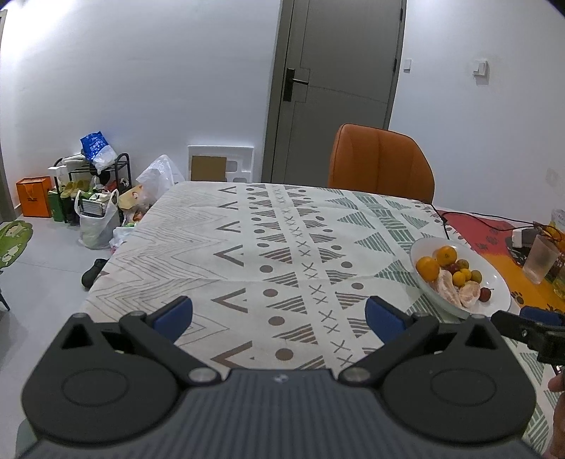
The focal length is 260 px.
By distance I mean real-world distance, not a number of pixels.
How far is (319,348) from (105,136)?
201.1 cm

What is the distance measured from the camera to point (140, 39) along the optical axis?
3.923ft

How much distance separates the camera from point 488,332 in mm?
66

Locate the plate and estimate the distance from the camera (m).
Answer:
(494,282), 0.343 m

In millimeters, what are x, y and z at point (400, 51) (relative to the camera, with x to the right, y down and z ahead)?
(874, -1333, 1400)

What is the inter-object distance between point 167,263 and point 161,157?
57.61 inches

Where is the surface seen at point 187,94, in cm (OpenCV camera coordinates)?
(-60.9, -93.3, 147.9)

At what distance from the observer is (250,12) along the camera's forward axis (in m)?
1.23

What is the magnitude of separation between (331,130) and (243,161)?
65.1cm

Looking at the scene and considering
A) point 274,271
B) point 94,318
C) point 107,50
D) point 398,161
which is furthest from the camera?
point 107,50

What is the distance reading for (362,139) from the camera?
86.6 centimetres

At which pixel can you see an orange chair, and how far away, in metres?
(381, 162), 0.921 metres

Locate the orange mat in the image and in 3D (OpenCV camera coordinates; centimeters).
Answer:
[494, 244], at (59.7, 2.4, 54.7)

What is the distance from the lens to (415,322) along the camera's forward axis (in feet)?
0.29

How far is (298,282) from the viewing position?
0.35 metres

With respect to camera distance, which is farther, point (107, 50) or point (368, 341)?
point (107, 50)

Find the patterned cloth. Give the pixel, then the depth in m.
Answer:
(247, 247), 0.393 m

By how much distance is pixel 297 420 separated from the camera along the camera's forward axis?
0.04 m

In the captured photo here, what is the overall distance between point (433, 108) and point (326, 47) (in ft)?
2.62

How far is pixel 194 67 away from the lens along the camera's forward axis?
1388 millimetres

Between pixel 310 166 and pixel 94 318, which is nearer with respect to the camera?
pixel 94 318

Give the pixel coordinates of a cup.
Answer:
(540,260)
